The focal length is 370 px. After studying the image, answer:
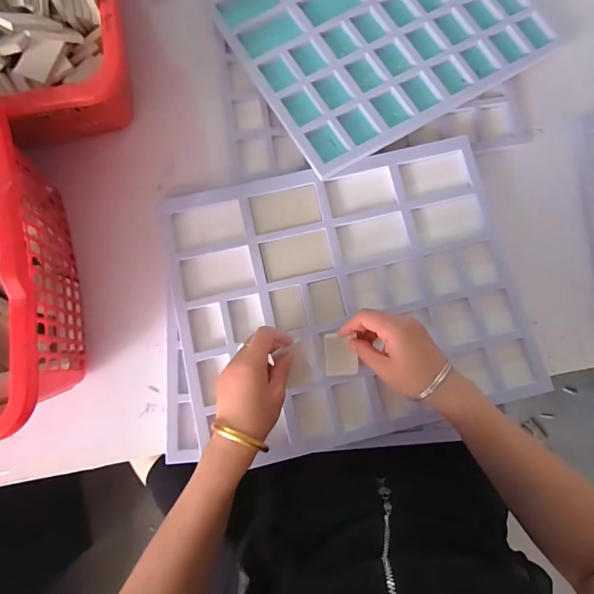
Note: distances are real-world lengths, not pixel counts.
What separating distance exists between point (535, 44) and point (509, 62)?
4.8cm

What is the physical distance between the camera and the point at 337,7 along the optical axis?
20.73 inches

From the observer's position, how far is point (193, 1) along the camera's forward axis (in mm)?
554

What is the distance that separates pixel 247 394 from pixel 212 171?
324 mm

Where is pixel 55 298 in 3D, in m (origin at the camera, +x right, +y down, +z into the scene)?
(-0.279, 0.001, 0.453)

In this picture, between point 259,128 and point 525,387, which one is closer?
point 525,387

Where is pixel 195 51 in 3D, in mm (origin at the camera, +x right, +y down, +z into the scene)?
(-150, -364, 551)

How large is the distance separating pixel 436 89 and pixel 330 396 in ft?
1.446

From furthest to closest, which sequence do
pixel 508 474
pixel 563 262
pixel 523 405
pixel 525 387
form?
1. pixel 523 405
2. pixel 563 262
3. pixel 525 387
4. pixel 508 474

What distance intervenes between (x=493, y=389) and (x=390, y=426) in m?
0.137

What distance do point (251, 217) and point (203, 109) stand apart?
0.634 ft

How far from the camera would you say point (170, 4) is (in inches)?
21.98

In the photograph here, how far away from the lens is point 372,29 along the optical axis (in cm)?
51.8

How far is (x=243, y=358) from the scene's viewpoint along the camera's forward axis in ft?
1.285

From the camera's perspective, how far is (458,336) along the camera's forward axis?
1.524 feet

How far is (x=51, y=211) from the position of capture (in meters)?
0.489

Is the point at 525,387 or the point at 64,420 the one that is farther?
the point at 64,420

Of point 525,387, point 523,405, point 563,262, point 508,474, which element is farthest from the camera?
point 523,405

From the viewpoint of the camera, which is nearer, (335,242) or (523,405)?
(335,242)

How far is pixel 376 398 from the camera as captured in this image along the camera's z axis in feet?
1.490

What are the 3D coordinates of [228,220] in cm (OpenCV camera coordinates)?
(-8.9, -10.2, 49.4)

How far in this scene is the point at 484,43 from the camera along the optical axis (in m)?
0.507

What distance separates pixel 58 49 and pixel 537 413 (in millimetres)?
1412
